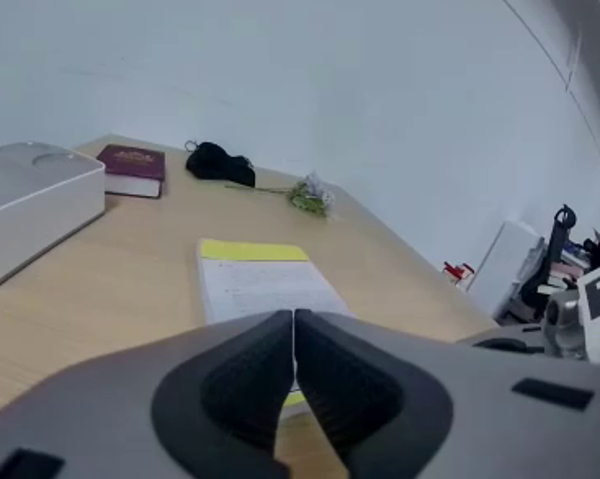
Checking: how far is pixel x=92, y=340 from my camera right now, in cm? 18.4 cm
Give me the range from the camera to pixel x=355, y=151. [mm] 1039 mm
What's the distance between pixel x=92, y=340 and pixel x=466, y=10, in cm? 172.4 cm
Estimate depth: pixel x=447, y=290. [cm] 52.0 cm
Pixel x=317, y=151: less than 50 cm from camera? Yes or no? no
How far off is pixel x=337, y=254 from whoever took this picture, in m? 0.513 m
